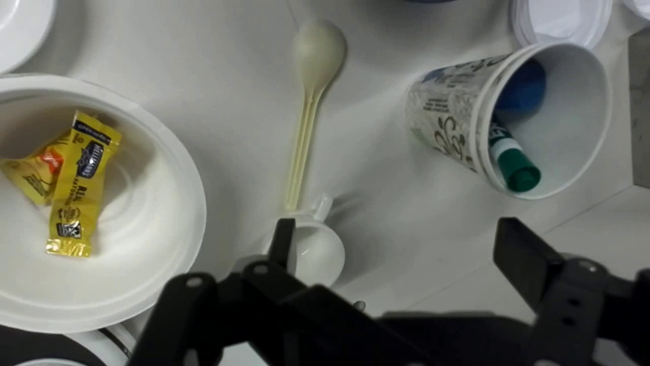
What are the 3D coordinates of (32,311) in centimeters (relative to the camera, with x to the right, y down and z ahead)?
(-17.8, 7.6, 22.4)

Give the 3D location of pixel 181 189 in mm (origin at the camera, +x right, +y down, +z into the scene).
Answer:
(-99, 3, 253)

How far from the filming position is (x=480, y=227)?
0.37 m

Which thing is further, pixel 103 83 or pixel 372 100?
pixel 372 100

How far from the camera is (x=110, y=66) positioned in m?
0.24

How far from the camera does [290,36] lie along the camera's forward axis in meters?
0.27

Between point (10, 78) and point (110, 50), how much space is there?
0.07 metres

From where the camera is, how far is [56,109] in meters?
0.22

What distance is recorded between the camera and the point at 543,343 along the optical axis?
0.248 feet

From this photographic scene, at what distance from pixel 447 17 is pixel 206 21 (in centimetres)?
18.2

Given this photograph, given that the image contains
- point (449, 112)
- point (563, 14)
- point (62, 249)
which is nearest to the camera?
point (449, 112)

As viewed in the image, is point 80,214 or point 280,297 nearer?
point 280,297

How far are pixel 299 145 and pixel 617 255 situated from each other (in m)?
0.40

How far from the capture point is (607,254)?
427 mm

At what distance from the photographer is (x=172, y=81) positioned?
25.6 cm

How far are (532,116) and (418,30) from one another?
10.7cm

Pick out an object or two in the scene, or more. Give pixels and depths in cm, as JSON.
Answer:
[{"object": "small white mug", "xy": [322, 254], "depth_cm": 29.3}, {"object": "patterned paper cup", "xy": [452, 112], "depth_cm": 22.8}]

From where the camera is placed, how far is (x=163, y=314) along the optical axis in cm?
9.5
